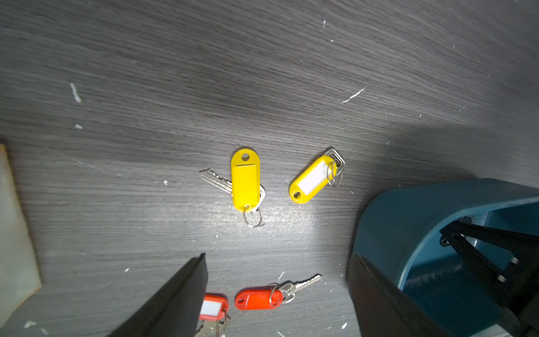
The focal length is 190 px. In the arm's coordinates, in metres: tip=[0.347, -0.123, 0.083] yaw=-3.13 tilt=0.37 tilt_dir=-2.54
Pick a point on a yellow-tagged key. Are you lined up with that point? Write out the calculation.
Yellow-tagged key: pixel (321, 173)
Where the gripper would land: (249, 208)
Gap right in the image ≈ 0.063 m
Gap up in the image ≈ 0.022 m
Image right, in the arm's axes = (cos(yaw), sin(yaw)) = (cos(-3.13), sin(-3.13)) = (-1.000, -0.012)
Image up, in the arm's axes = (-sin(yaw), cos(yaw)) = (0.012, -1.000)
Move = gap right × image right + gap up × image up = 0.063 × (-1.000, -0.012) + 0.022 × (0.012, -1.000) = (-0.063, -0.023) m
Goal = tip + move = (0.347, -0.123) + (-0.063, -0.023) = (0.284, -0.146) m
Distance to move = √((-0.063)² + (-0.023)²) = 0.067 m
Lined up (within 0.02 m)? 0.067 ≥ 0.02, so no
